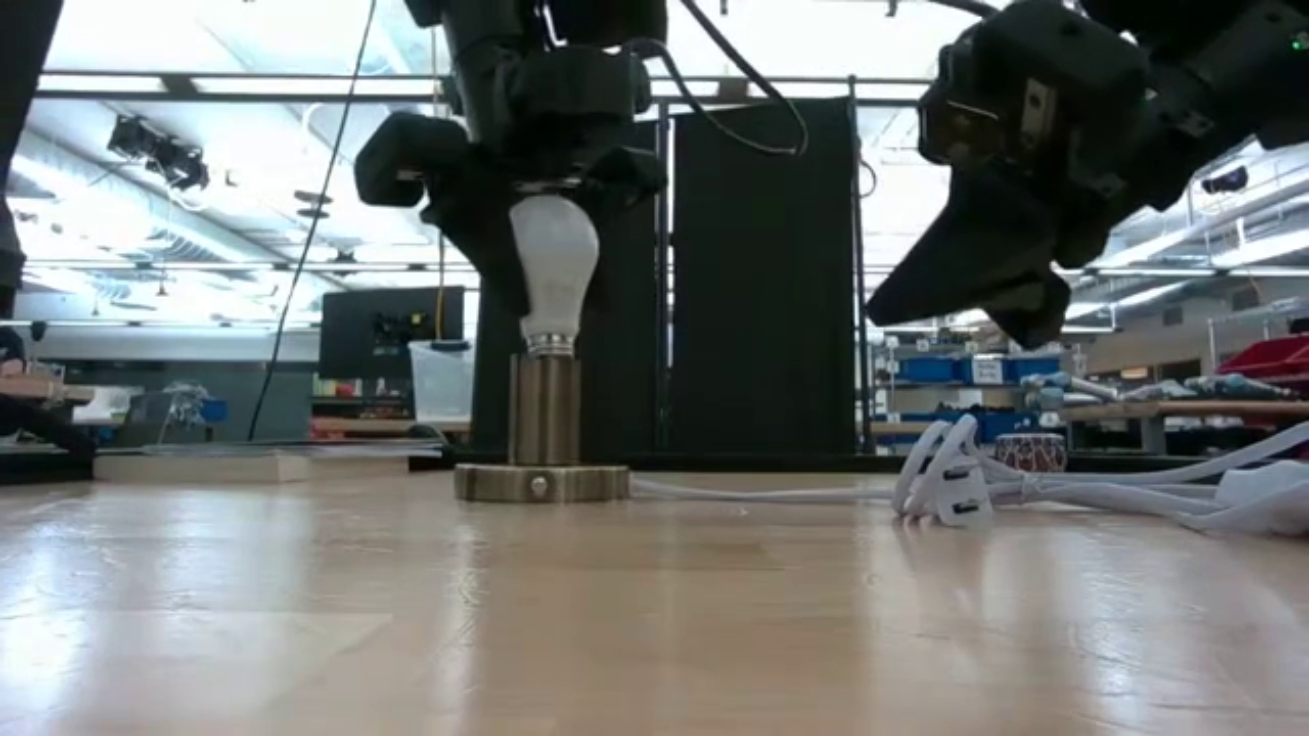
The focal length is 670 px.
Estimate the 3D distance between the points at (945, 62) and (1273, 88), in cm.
12.7
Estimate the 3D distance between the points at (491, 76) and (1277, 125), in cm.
38.7
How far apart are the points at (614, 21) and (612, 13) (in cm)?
0.5
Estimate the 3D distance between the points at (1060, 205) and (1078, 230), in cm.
4.6
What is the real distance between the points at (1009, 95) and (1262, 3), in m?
0.099
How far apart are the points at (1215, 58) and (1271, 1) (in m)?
0.035
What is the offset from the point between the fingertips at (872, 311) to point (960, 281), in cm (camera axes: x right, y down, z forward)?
3.0, -1.1, -2.3
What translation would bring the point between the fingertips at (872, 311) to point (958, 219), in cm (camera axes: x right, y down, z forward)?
3.4, -4.0, -1.3
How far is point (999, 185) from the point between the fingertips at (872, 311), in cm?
7.3
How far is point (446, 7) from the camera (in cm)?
38.8
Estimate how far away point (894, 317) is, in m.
0.308
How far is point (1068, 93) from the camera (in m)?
0.222
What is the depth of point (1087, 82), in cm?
21.7
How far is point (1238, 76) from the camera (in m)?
0.272
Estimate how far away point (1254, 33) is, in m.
0.273
